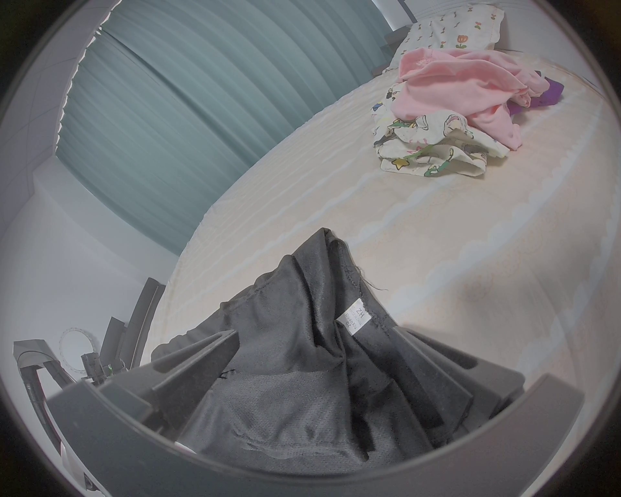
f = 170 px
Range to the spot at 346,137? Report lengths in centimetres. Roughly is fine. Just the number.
32
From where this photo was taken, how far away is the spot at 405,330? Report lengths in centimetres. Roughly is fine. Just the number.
9
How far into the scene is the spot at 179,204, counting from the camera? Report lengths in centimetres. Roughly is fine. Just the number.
152
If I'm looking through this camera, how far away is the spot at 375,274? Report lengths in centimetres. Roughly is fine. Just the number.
13
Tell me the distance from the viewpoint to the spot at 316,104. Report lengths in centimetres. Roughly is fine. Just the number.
103
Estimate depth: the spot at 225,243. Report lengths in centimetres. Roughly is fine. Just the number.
41
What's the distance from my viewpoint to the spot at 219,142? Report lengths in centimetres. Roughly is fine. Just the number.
114
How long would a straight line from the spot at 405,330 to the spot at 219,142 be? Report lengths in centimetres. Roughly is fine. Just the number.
162
